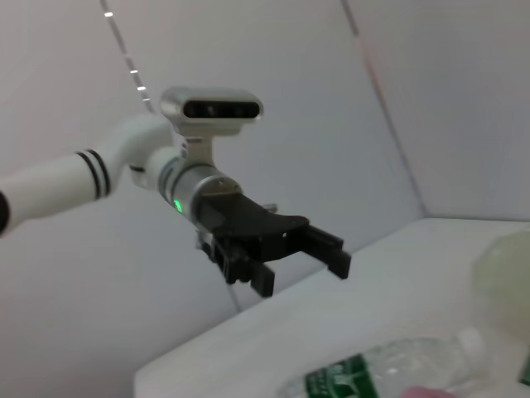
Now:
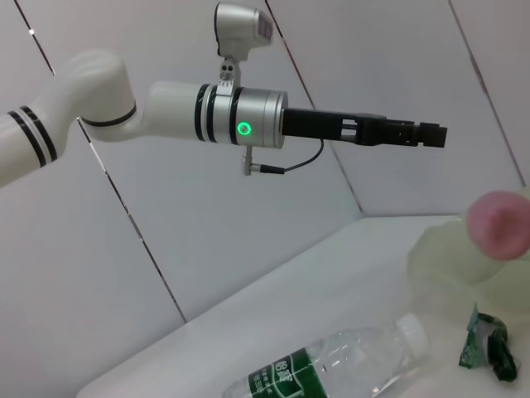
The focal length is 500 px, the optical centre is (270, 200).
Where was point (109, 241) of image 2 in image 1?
[174, 229]
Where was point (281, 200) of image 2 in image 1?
[341, 196]
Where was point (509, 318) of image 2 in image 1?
out of view
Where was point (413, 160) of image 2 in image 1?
[481, 163]
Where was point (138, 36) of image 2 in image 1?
[208, 31]
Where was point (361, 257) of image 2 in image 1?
[421, 259]
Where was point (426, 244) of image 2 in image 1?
[491, 254]
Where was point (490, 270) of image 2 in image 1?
out of view
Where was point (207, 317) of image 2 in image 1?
[263, 308]
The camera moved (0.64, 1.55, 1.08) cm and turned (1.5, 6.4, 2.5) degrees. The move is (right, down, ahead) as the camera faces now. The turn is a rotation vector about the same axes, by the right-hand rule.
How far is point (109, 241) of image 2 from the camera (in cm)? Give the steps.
Match in image 1: (174, 229)
Lens distortion: small
Without the rotation = (174, 229) rotated by (-1.5, -6.4, -2.5) degrees = (116, 249)
Shift in y = 249 - 241 = 8 px, too small to triangulate
Depth by eye ~ 85.0 cm
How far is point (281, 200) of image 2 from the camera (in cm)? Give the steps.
Match in image 1: (341, 196)
Lens distortion: small
Without the rotation = (341, 196) rotated by (-1.5, -6.4, -2.5) degrees = (285, 207)
Shift in y = 207 - 200 = 7 px, too small to triangulate
Depth by eye ~ 95.6 cm
